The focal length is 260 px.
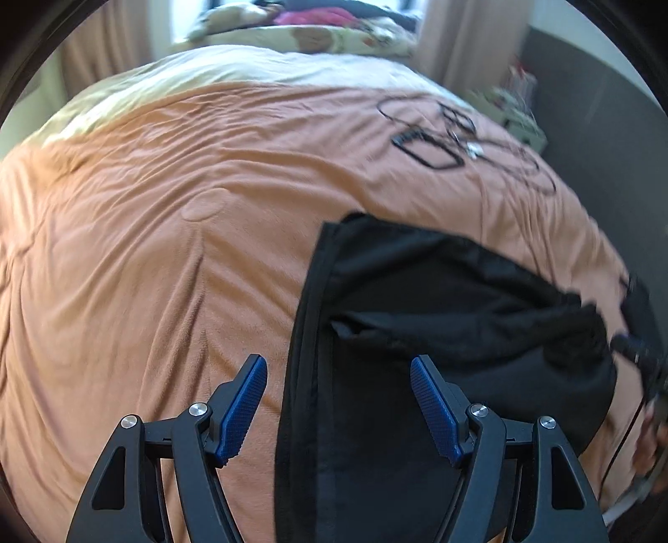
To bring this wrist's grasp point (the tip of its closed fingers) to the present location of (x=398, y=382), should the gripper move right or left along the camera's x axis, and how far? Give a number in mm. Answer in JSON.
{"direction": "right", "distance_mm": 47}

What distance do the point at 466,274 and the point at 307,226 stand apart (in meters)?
0.163

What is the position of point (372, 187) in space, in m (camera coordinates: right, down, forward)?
(0.041, -0.112, 0.264)

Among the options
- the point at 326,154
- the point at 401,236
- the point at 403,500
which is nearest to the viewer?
the point at 403,500

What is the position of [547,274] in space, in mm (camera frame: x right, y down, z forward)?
(281, -21, 256)

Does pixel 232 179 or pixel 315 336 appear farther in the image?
pixel 232 179

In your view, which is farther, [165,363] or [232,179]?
[232,179]

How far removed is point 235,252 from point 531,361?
29.6 cm

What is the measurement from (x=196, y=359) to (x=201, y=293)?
0.056 m

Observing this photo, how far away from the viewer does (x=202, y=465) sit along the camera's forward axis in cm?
4.9

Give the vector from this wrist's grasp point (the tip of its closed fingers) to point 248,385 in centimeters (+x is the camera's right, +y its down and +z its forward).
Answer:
(-3.3, 0.2, -4.0)

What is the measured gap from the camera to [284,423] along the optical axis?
0.156 metres

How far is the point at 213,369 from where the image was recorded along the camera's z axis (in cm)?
16.7

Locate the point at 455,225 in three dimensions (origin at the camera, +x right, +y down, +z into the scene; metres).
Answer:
(0.135, -0.073, 0.261)

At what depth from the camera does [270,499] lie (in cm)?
12.4

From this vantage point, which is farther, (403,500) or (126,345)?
(126,345)

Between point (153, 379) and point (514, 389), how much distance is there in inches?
11.63

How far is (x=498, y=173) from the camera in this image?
33.3 centimetres

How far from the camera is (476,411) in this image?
0.226ft

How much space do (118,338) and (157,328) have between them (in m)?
0.043

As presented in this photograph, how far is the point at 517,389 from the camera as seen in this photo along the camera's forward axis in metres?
0.173

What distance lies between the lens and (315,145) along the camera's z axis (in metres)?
0.309

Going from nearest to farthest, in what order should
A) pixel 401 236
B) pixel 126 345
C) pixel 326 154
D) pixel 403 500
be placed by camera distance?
pixel 403 500
pixel 126 345
pixel 401 236
pixel 326 154

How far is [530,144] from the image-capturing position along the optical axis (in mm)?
926

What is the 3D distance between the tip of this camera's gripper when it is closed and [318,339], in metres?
0.058

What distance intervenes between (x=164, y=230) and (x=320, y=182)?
0.567 ft

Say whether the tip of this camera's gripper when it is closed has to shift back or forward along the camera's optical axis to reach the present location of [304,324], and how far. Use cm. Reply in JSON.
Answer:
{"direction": "forward", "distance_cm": 6.0}
